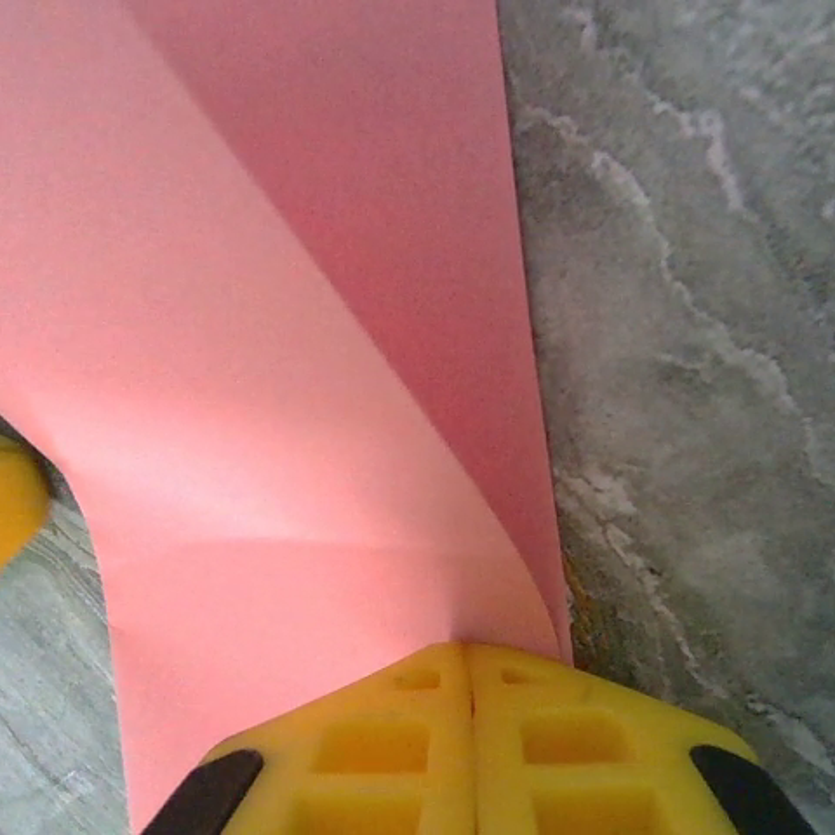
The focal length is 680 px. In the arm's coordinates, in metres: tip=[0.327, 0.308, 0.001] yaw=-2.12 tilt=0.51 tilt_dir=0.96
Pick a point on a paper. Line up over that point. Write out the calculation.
Paper: pixel (261, 313)
Spot straight below the gripper: (479, 675)
Gap right in the image ≈ -0.028 m
Gap up in the image ≈ 0.049 m
Image right, in the arm's axes = (cos(yaw), sin(yaw)) = (cos(-2.12), sin(-2.12)) = (-0.522, -0.853)
Image up, in the arm's axes = (-sin(yaw), cos(yaw)) = (0.853, -0.522)
Move = gap right × image right + gap up × image up = -0.028 × (-0.522, -0.853) + 0.049 × (0.853, -0.522) = (0.056, -0.002) m
Goal = tip + move = (0.327, 0.308) + (0.056, -0.002) = (0.383, 0.306) m
Distance to move = √(0.056² + (-0.002)²) = 0.056 m
Lined up before moving (within 0.02 m)? 0.056 ≥ 0.02, so no
